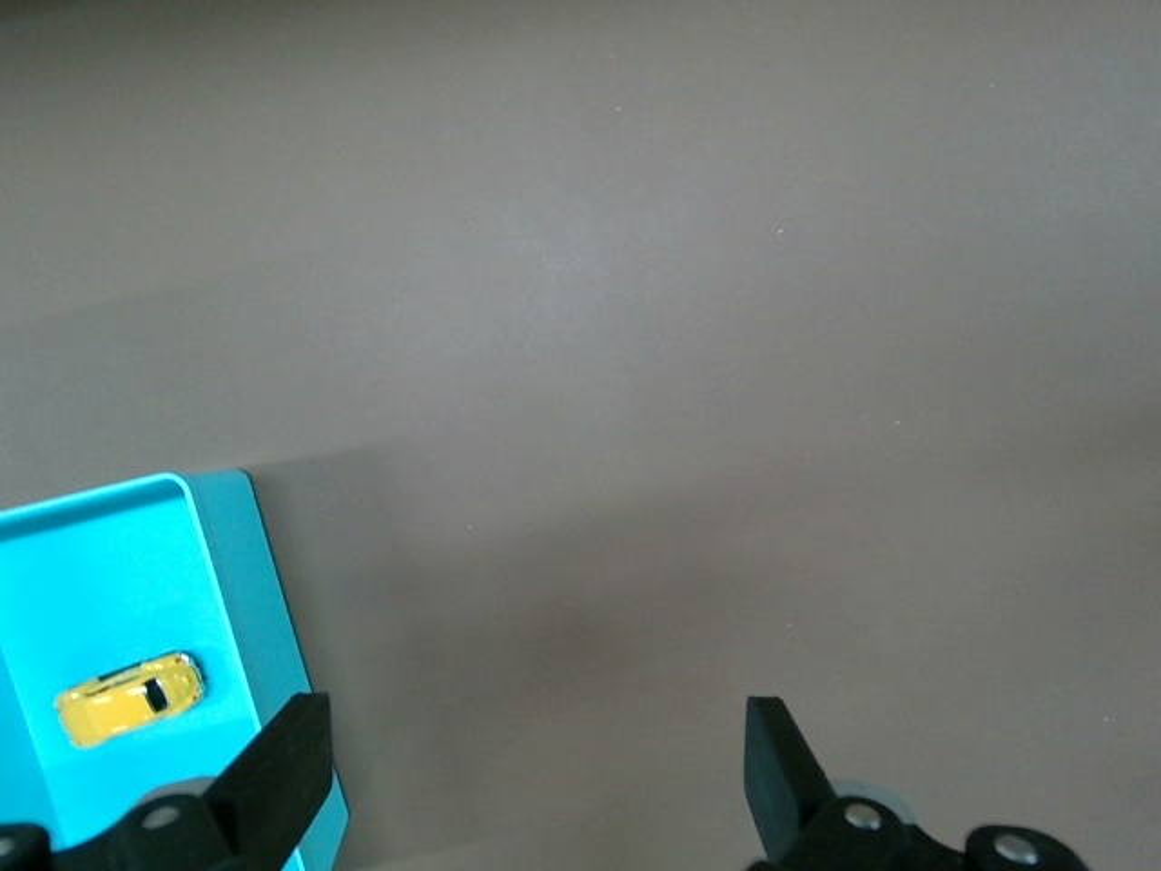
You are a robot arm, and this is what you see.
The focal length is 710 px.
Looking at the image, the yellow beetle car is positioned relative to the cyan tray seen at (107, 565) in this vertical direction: down.
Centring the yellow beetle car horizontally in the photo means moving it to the right.
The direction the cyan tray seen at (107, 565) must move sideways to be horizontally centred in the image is right.
